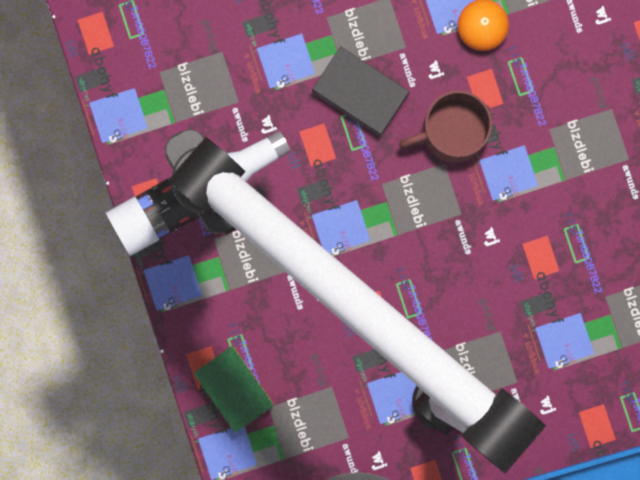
Straight-line distance, the box at (x=360, y=91) to the mug at (x=454, y=127): 14 centimetres.
The estimated depth of the mug at (x=454, y=127) from the camera is 297 centimetres.
The nearer to the camera, of point (x=569, y=266) and point (x=192, y=201), is point (x=192, y=201).
Point (x=170, y=214) lies at roughly 271 centimetres from the camera.
